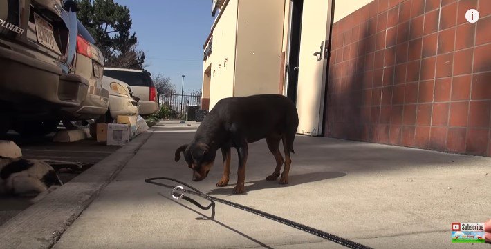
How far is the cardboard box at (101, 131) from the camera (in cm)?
676.6
